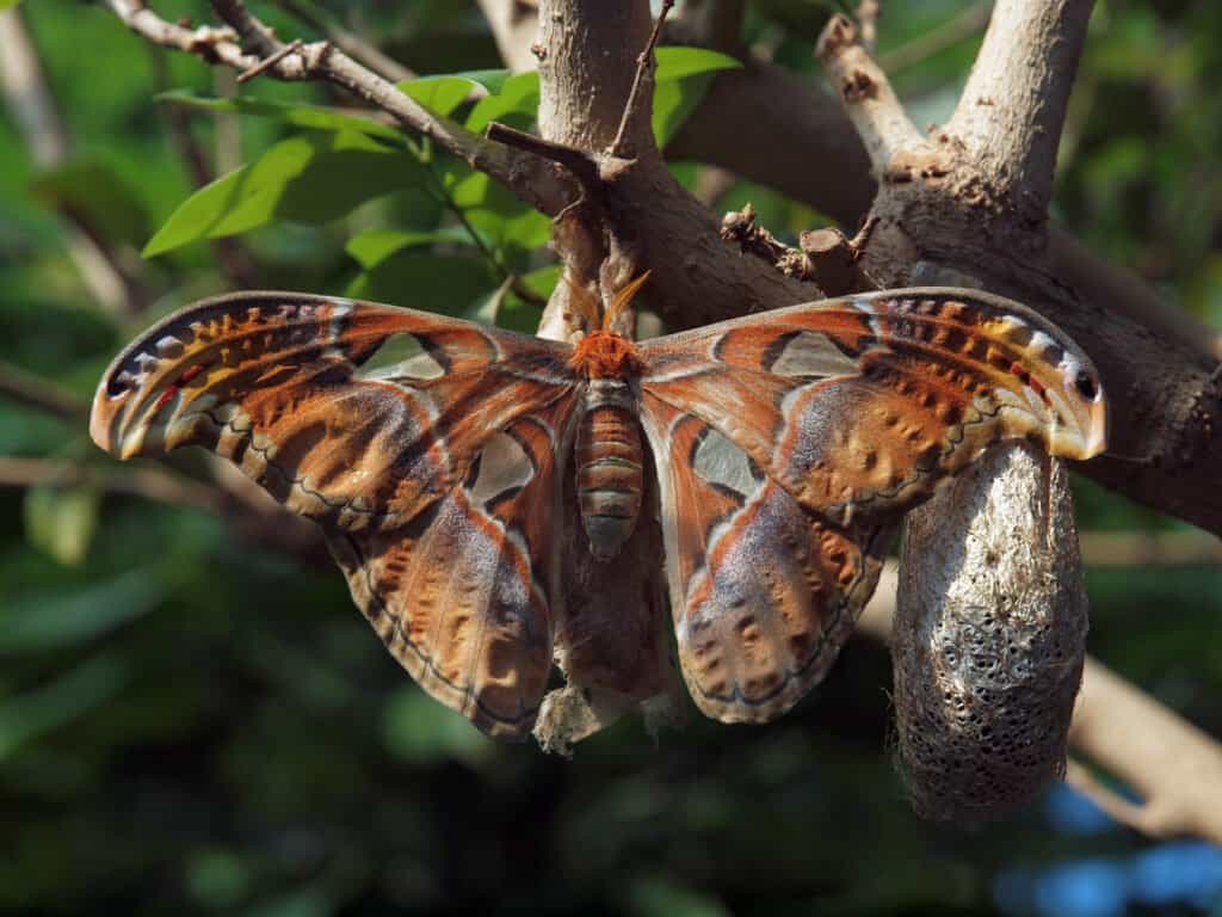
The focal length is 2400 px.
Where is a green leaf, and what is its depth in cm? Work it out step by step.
Position in the image: (291, 188)
Endpoints: (144, 248), (413, 158)
Apparent size = √((413 - 144)² + (248 - 158)²) = 284 px
True size ≈ 6.2 cm
Distance = focal length · true size / apparent size = 2400 · 6.2 / 284 = 52.4 cm
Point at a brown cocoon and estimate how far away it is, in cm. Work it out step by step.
Position in the image: (987, 639)
Endpoints: (969, 818), (1010, 448)
Apparent size = √((1010 - 969)² + (818 - 448)²) = 372 px
True size ≈ 7.3 cm
Distance = focal length · true size / apparent size = 2400 · 7.3 / 372 = 47.1 cm
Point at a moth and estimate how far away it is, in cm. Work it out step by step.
Position in the image: (604, 460)
Endpoints: (91, 430), (1096, 453)
Apparent size = √((1096 - 91)² + (453 - 430)²) = 1005 px
True size ≈ 20.1 cm
Distance = focal length · true size / apparent size = 2400 · 20.1 / 1005 = 48.0 cm
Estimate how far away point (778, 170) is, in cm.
60.5
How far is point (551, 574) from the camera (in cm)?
49.7
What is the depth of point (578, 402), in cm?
50.3
